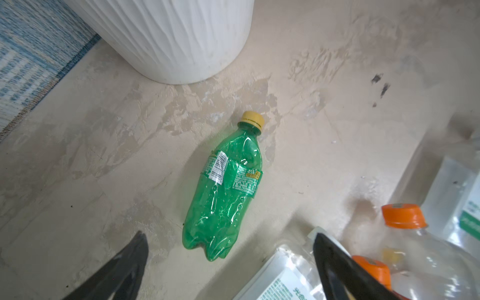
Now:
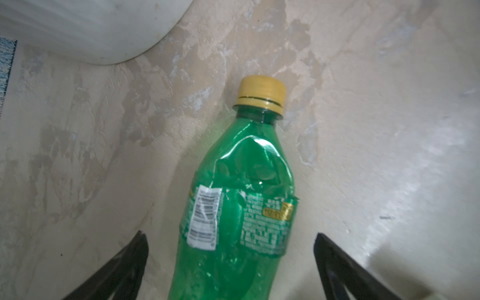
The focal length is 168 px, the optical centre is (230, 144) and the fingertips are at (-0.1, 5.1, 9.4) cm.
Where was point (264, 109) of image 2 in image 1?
[253, 125]
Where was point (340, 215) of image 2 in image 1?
[281, 190]
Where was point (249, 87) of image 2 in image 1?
[248, 115]
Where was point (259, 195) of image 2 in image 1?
[244, 167]
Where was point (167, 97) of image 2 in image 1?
[197, 111]
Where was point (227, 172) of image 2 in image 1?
[233, 150]
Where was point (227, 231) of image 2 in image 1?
[227, 179]
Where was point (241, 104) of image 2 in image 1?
[243, 121]
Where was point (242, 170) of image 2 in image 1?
[239, 152]
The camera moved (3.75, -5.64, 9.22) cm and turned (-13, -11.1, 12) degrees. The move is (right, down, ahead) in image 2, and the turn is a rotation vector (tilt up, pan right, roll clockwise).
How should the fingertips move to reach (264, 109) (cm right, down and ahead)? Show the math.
Same point in image 1: (253, 125)
Lens distortion: small
Corrected for the turn = (253, 125) rotated by (13, 11.1, -12) degrees = (281, 74)
Parallax in y = 74 - 109 = -35 px
Pixels from centre = 74 - 144 = -70 px
Depth = (focal length * move down - pixels from centre * move ahead) / parallax = (168 * (-5.64) - (-70) * 9.22) / (-35) = (-947.52 - (-645.4)) / (-35) = -302.12 / (-35) = 8.6 cm
Right of the camera = (x - centre x) * depth / focal length = (264 - 230) * 8.6 / 168 = 1.7 cm
Down from the camera = (y - centre y) * depth / focal length = (109 - 144) * 8.6 / 168 = -1.8 cm
From the fingertips = (right, down, depth) - fingertips = (1.7, -1.8, 8.6) - (-0.1, 5.1, 9.4) = (1.8, -6.9, -0.8) cm
Would the fingertips close on that exact spot? no
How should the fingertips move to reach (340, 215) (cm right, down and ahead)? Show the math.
Same point in image 1: (281, 190)
Lens distortion: small
Corrected for the turn = (281, 190) rotated by (13, 11.1, -12) degrees = (322, 137)
Parallax in y = 137 - 215 = -78 px
Pixels from centre = 137 - 144 = -7 px
Depth = (focal length * move down - pixels from centre * move ahead) / parallax = (168 * (-5.64) - (-7) * 9.22) / (-78) = (-947.52 - (-64.54)) / (-78) = -882.98 / (-78) = 11.3 cm
Right of the camera ~ 7.4 cm
Down from the camera ~ 4.4 cm
From the fingertips = (right, down, depth) - fingertips = (7.4, 4.4, 11.3) - (-0.1, 5.1, 9.4) = (7.5, -0.7, 1.9) cm
Would the fingertips close on that exact spot? no
